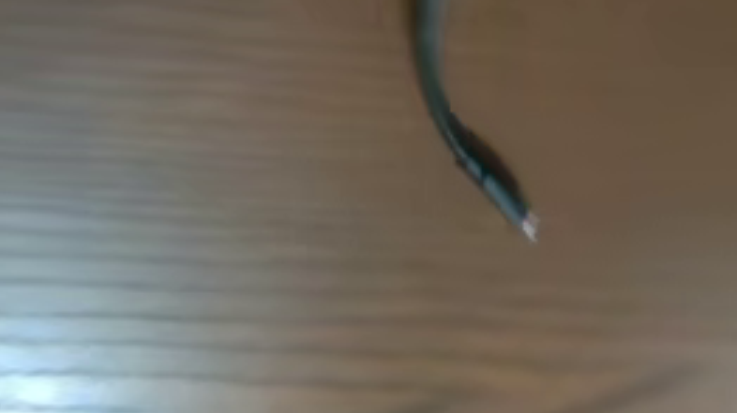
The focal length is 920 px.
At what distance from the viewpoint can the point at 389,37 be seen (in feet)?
0.744

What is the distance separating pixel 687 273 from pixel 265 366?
0.138 m

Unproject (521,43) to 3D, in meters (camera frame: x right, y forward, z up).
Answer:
(0.038, 0.243, 0.042)

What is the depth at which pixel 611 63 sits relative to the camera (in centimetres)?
25.6

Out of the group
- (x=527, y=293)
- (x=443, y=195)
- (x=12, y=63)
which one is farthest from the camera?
(x=527, y=293)

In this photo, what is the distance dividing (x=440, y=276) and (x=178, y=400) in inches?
3.12

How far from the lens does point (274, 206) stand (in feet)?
0.751

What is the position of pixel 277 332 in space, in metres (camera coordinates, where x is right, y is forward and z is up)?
(-0.025, 0.241, -0.034)

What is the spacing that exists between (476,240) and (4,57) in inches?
5.24

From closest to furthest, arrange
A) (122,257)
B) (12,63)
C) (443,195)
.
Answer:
(12,63)
(122,257)
(443,195)

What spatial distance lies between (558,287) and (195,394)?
4.37 inches

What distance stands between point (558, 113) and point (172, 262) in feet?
0.364

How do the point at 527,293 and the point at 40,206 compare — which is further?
the point at 527,293

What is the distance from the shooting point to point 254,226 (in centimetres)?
22.8

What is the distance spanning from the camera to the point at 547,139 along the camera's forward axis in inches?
10.06

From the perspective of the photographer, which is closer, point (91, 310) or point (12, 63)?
point (12, 63)

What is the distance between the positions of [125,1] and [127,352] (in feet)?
0.284

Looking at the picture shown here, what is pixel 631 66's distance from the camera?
10.19 inches

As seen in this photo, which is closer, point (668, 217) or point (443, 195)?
point (443, 195)

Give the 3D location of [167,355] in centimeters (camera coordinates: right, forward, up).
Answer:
(-5.2, 23.0, -3.8)

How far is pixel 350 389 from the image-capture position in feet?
0.843

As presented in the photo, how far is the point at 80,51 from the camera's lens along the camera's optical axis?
198 millimetres

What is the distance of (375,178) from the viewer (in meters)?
0.238
